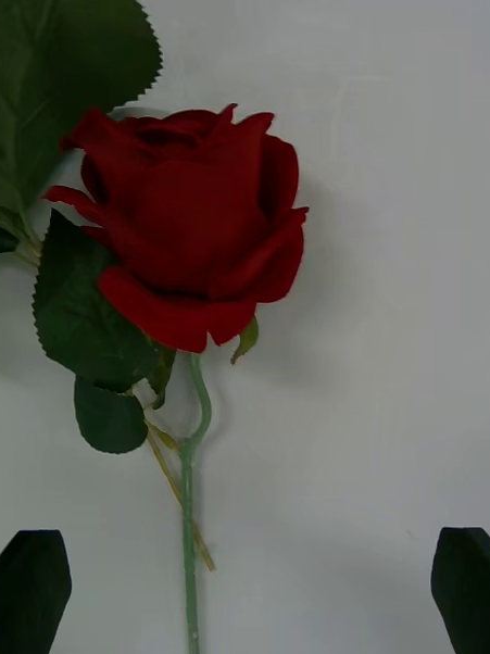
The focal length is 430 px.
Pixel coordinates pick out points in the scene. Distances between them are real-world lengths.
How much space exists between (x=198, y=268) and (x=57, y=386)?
12.9 centimetres

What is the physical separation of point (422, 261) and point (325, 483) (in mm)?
109

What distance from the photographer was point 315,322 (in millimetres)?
186

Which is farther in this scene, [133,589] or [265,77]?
[133,589]

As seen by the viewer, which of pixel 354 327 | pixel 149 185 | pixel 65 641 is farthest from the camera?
pixel 65 641

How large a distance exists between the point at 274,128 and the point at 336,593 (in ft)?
0.720

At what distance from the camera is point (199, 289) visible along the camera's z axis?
14.2 cm

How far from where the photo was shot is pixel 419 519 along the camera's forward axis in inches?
7.62

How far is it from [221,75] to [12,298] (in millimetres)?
147

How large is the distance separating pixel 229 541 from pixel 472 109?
22.0 cm

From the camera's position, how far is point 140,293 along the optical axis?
0.447 feet

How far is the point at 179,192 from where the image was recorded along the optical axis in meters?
0.127

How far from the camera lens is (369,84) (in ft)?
0.536

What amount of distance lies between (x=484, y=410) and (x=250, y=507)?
117 mm

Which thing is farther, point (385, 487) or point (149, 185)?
point (385, 487)

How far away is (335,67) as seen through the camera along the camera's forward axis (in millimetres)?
165

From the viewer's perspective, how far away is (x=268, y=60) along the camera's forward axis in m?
0.169

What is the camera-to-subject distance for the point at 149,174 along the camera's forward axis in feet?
0.416

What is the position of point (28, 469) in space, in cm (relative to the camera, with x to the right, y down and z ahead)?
(-12.2, 8.1, 23.7)

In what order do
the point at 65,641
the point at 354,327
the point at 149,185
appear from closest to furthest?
the point at 149,185 → the point at 354,327 → the point at 65,641

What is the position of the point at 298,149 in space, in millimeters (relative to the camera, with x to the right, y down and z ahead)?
(22, -72, 174)

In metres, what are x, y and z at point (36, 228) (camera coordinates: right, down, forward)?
(-0.100, -0.047, 0.202)
